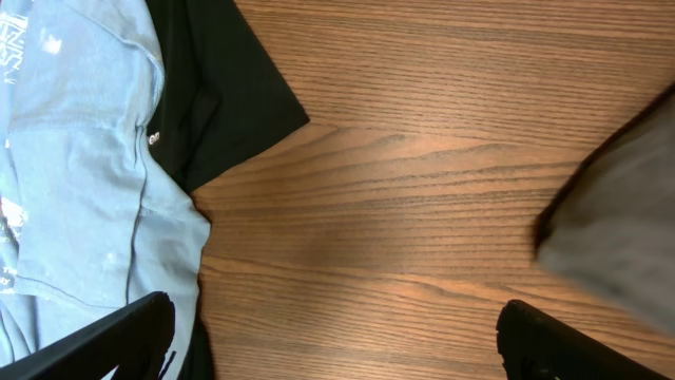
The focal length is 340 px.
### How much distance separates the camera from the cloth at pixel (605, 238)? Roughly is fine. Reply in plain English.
That's 0.28 m.

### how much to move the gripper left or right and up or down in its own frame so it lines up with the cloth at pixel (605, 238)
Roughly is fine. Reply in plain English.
The gripper should go 0.22 m right and 0.08 m down.

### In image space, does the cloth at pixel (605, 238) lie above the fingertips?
Yes.

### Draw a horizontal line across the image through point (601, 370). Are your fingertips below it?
No.

